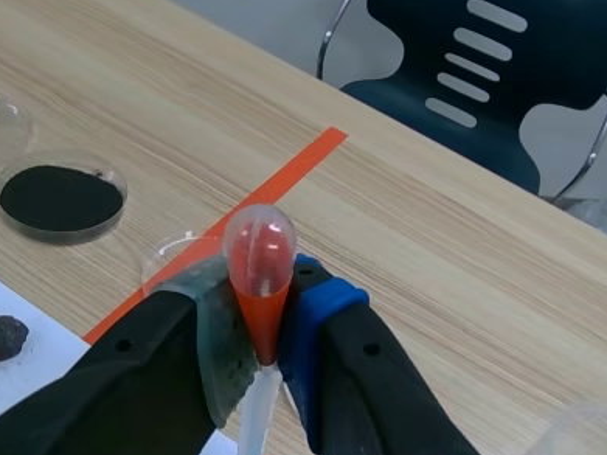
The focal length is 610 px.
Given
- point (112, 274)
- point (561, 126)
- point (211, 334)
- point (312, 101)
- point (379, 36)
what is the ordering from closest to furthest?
point (211, 334) < point (112, 274) < point (312, 101) < point (379, 36) < point (561, 126)

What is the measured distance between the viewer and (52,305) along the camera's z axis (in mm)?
385

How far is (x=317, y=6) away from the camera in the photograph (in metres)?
1.423

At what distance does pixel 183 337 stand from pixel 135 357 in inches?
0.49

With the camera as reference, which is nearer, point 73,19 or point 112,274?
point 112,274

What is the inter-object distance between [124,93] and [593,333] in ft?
1.471

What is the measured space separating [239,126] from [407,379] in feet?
1.626

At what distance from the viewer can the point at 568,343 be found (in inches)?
18.08

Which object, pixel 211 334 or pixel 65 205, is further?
pixel 65 205

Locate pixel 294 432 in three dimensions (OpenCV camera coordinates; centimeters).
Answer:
(-0.6, 12.3, 35.9)

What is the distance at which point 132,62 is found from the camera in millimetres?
589

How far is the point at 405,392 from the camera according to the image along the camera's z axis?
0.077 metres

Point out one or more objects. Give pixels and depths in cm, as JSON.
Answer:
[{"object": "dropper", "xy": [260, 294], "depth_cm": 10.5}]

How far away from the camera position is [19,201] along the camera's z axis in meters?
0.434

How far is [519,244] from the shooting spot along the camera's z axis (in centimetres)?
52.9

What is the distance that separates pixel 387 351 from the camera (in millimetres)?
86

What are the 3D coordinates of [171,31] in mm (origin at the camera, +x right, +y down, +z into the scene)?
(-136, -201, 643)

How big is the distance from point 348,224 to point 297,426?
0.189 m
